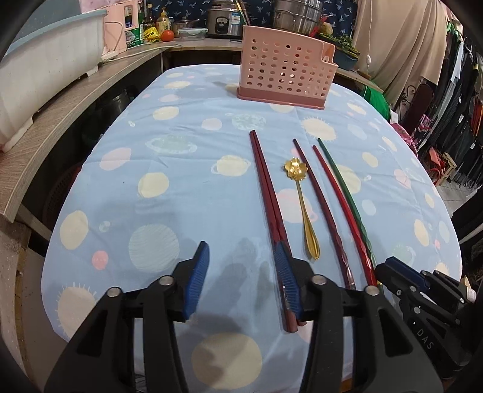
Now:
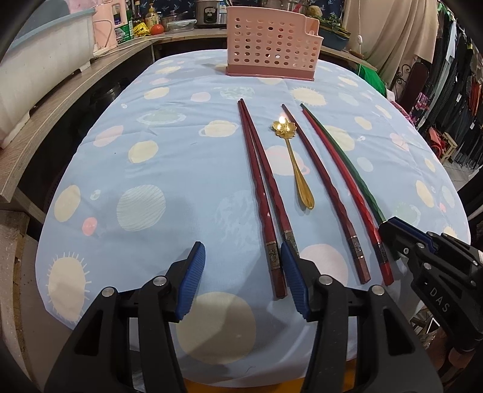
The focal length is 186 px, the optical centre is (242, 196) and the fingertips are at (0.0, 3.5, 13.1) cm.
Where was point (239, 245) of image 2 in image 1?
[250, 291]
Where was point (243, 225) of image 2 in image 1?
[254, 273]
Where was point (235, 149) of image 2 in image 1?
[247, 191]
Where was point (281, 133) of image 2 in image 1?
[292, 175]
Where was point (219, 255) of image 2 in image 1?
[231, 298]
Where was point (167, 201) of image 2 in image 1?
[180, 244]
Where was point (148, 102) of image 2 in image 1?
[157, 123]
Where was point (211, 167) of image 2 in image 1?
[224, 210]
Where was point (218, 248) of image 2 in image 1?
[230, 292]
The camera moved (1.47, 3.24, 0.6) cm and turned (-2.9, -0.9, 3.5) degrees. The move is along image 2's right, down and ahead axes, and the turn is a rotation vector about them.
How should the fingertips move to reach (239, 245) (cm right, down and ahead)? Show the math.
In image 1: (250, 291)
Lens distortion: too large to triangulate
Depth ≈ 12.9 cm
Right of the camera = (x − centre x) × depth / focal length = (239 − 242) × 12.9 / 186 = -0.2 cm
Down from the camera = (y − centre y) × depth / focal length = (245 − 196) × 12.9 / 186 = 3.4 cm
Offset = (right, down, depth) − fingertips = (-0.2, 3.4, 12.9) − (0.0, 3.5, 13.1) = (-0.2, -0.1, -0.2) cm
Between the fingers? yes
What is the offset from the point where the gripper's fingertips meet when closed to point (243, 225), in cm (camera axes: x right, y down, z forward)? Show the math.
In image 1: (254, 273)
Lens distortion: too large to triangulate
Depth ≈ 13.8 cm
Right of the camera = (x − centre x) × depth / focal length = (243 − 242) × 13.8 / 186 = 0.1 cm
Down from the camera = (y − centre y) × depth / focal length = (225 − 196) × 13.8 / 186 = 2.2 cm
Offset = (right, down, depth) − fingertips = (0.1, 2.2, 13.8) − (0.0, 3.5, 13.1) = (0.1, -1.3, 0.7) cm
Between the fingers? maybe
